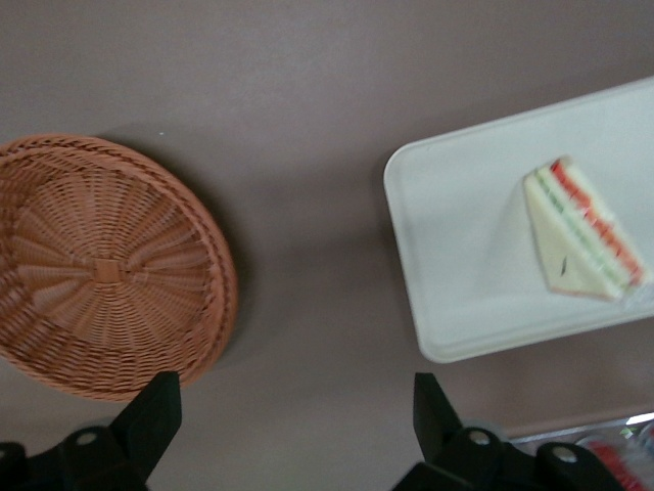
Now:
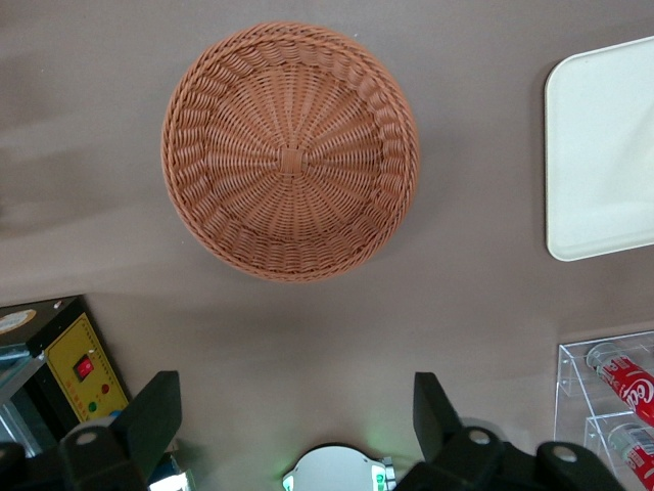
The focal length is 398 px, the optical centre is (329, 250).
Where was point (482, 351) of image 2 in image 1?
[372, 457]
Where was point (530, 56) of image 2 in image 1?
[363, 146]
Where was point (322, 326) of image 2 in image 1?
[186, 436]
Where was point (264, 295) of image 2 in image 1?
[114, 405]
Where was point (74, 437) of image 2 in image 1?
on the gripper
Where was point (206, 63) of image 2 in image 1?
out of view
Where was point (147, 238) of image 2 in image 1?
out of view
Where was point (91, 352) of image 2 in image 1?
out of view
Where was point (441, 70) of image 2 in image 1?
[265, 164]
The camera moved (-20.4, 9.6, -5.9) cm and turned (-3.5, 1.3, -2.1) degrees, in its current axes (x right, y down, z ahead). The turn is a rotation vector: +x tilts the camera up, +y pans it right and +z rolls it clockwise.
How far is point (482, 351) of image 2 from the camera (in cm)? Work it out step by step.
Match in image 1: (372, 457)
Lens distortion: small
Corrected for the turn = (372, 457) rotated by (3.5, -1.3, 2.1) degrees = (355, 428)
Disparity in x = 355 - 482 = -127 px
Pixels from centre = 355 - 329 = 26 px
Depth = (focal length * move right - pixels from centre * move ahead) / disparity = (398 * (-20.4) - 26 * (-5.9)) / (-127) = (-8119.2 - (-153.4)) / (-127) = -7965.8 / (-127) = 62.7 cm
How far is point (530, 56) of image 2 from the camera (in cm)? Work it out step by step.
Match in image 1: (363, 146)
Lens distortion: small
Corrected for the turn = (363, 146) rotated by (3.5, -1.3, 2.1) degrees = (359, 121)
Disparity in x = 359 - 530 = -171 px
Pixels from centre = 359 - 329 = 30 px
Depth = (focal length * move right - pixels from centre * move ahead) / disparity = (398 * (-20.4) - 30 * (-5.9)) / (-171) = (-8119.2 - (-177)) / (-171) = -7942.2 / (-171) = 46.4 cm
